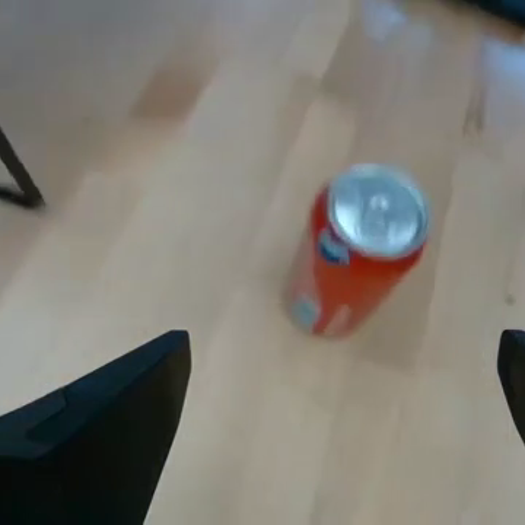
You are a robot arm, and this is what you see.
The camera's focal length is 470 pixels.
[INFO] lateral correction for the can at (365, 238): right
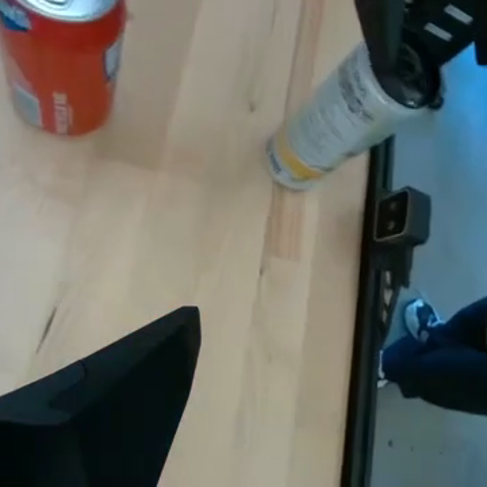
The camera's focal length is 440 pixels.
[INFO] lateral correction for the can at (58, 34): left
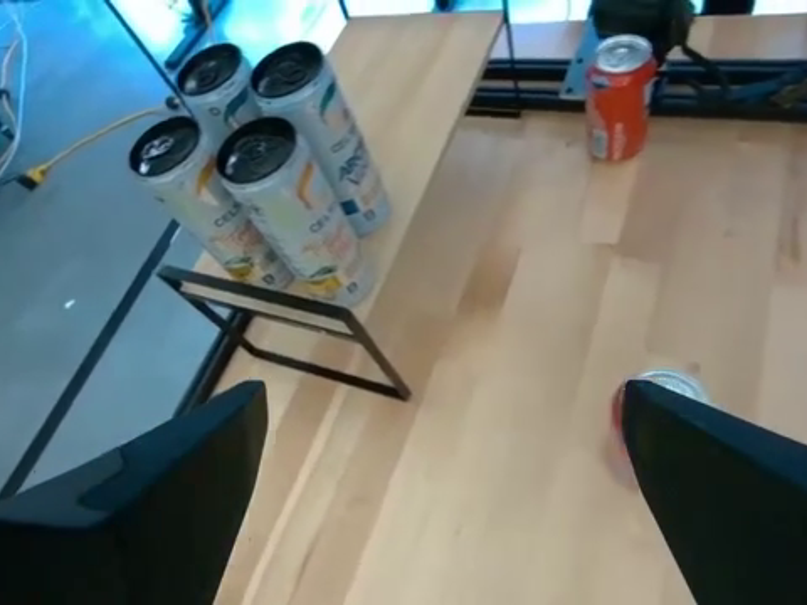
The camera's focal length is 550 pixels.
[INFO] lateral correction for the white can at (295, 84): left
